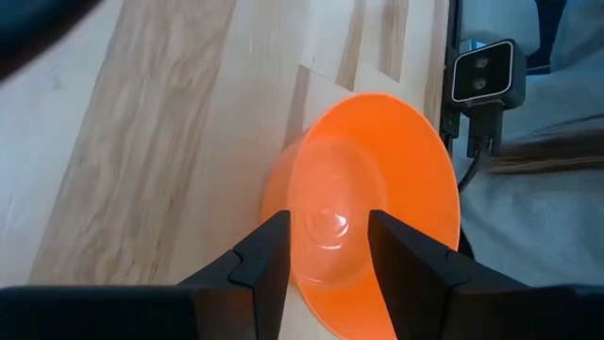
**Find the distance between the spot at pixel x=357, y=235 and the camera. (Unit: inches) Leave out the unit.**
7.6

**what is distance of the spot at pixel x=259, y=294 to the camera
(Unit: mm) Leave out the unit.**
61

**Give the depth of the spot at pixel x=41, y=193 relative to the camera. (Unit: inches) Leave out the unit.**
4.4

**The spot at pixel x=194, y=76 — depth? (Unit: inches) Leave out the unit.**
5.7

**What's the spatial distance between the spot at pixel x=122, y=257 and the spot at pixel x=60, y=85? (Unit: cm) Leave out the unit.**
7.1

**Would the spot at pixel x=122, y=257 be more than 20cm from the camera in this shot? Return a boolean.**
false

